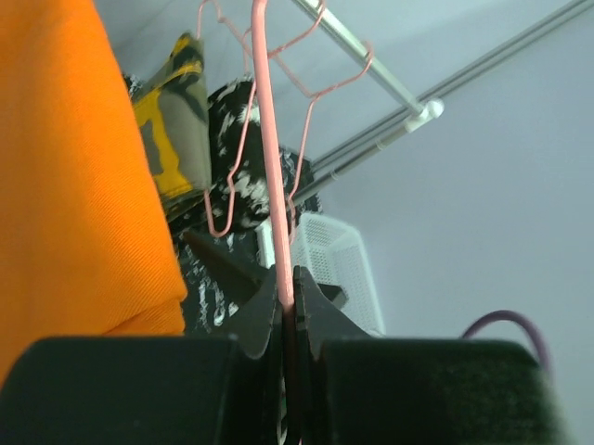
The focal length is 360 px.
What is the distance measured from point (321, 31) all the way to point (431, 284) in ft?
2.13

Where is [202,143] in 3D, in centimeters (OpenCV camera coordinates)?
(-13.2, -11.4, 49.9)

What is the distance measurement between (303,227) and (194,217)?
301 mm

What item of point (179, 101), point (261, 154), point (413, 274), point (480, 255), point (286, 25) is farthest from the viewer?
point (413, 274)

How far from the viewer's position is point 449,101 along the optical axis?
3.180ft

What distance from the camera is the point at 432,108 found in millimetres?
601

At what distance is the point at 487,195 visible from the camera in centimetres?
86.7

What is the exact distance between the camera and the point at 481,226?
2.842 ft

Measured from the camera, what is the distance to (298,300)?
10.2cm

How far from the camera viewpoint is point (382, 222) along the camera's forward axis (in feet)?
3.41

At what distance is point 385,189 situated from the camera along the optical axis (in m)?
1.05

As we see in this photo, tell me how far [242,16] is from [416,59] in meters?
0.44

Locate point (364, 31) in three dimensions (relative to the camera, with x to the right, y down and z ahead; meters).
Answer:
(0.141, -0.418, 0.770)

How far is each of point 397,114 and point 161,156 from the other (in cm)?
76.1

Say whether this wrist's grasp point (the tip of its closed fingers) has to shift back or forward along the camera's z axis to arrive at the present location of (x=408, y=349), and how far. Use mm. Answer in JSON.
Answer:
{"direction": "back", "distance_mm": 113}

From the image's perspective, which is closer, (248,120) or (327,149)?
(248,120)

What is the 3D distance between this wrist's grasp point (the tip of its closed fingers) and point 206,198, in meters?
0.39

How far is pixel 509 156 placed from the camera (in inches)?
33.52

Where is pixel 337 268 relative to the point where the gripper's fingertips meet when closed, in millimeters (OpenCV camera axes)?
(115, 104, 902)

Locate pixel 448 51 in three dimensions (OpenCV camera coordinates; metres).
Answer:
(0.365, -0.424, 0.870)

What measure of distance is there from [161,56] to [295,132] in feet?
1.41

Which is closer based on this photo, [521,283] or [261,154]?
[261,154]

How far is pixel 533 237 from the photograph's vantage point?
79.1 cm

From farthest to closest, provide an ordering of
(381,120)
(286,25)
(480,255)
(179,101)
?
1. (381,120)
2. (480,255)
3. (286,25)
4. (179,101)

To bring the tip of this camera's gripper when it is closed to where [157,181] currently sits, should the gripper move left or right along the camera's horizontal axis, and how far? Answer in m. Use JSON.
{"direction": "left", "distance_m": 0.192}

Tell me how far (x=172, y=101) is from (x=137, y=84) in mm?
333

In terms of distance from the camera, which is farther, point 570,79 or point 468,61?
point 468,61
